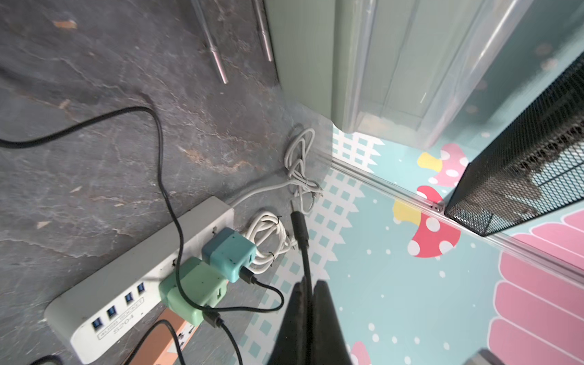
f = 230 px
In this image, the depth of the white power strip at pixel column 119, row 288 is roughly 19.4 cm.
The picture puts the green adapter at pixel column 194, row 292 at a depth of 22.2 cm.
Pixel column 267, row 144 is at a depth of 36.1 cm.
